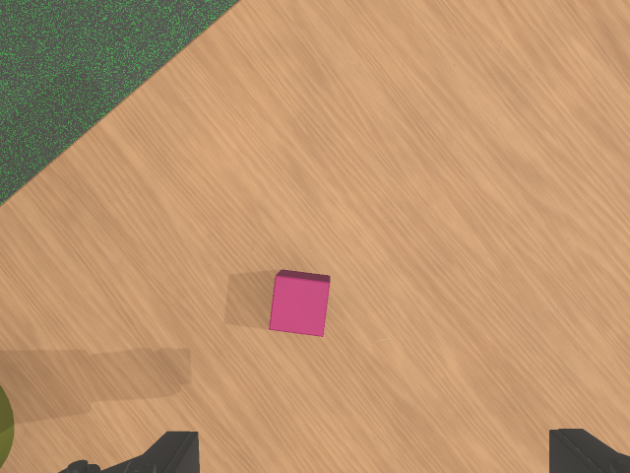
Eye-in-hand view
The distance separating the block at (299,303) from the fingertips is 4.7 inches.
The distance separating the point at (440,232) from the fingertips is 6.5 inches.
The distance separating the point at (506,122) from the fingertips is 8.4 inches.
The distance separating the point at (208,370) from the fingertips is 6.8 inches.
